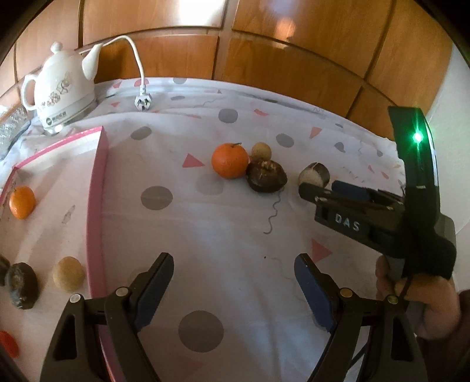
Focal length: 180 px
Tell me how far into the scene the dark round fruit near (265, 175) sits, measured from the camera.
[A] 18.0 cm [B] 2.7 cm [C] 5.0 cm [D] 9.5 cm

[A] 18.0 cm

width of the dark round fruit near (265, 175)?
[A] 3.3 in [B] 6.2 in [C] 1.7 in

[C] 1.7 in

